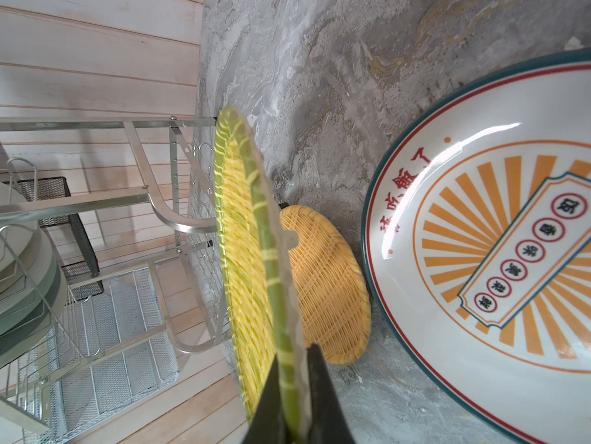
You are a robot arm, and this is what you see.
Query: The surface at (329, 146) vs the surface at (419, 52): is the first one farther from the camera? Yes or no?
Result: yes
